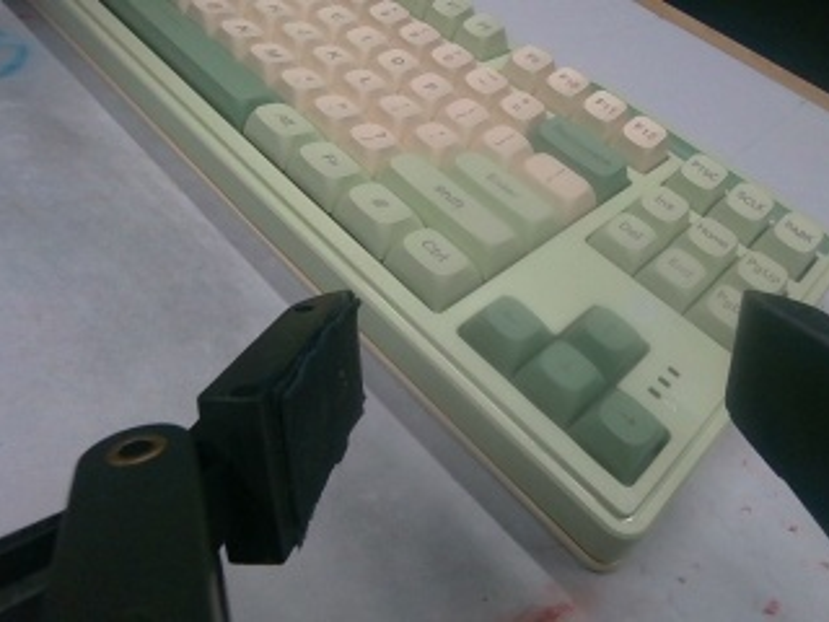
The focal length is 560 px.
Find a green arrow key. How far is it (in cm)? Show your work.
Pixel: (563, 377)
Edge pixels: (537, 357), (585, 405)
Apparent span = √((585 - 537)² + (405 - 357)²) = 68 px
Physical span ≈ 1.6 cm
Distance = focal length × physical span / apparent span = 560 × 1.6 / 68 = 13.2 cm
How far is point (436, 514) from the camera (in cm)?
13.7
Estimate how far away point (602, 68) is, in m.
0.326
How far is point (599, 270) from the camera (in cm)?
17.1
